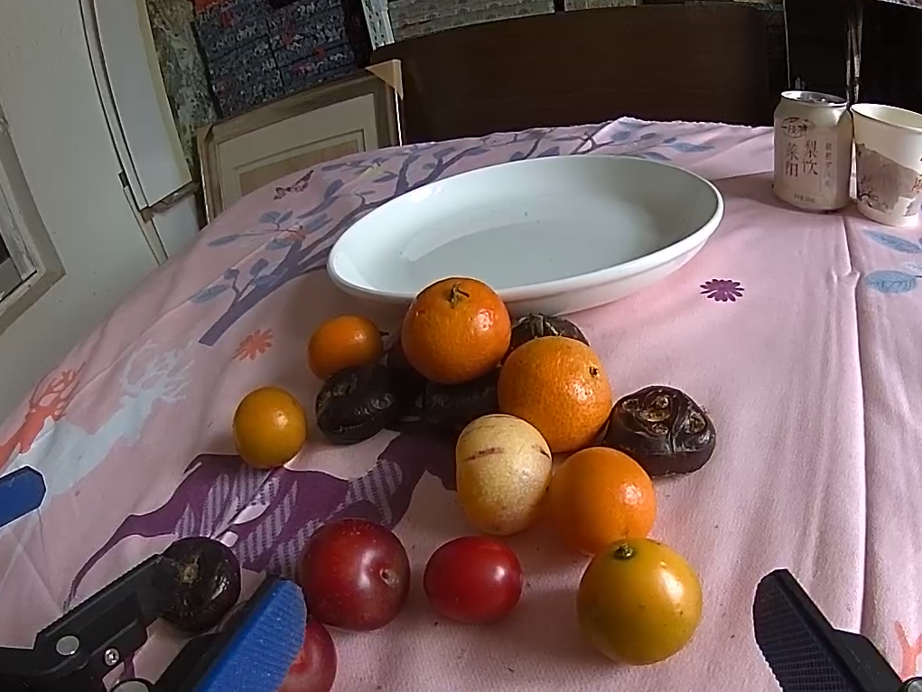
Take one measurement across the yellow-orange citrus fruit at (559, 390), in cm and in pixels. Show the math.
Real size ≈ 4.4 cm
Edges: (512, 352), (602, 424)
Size in the image = √((602 − 512)² + (424 − 352)²) = 115 px
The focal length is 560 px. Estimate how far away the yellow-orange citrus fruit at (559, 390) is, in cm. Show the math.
Distance = focal length × real size ÷ size in the image = 560 × 4.4 ÷ 115 = 21.4 cm
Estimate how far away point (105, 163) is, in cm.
99.6
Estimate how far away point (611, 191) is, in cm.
40.4
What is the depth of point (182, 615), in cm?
17.1
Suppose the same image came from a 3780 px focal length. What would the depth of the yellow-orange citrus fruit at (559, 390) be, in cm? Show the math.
Distance = focal length × real size ÷ size in the image = 3780 × 4.4 ÷ 115 = 144.6 cm
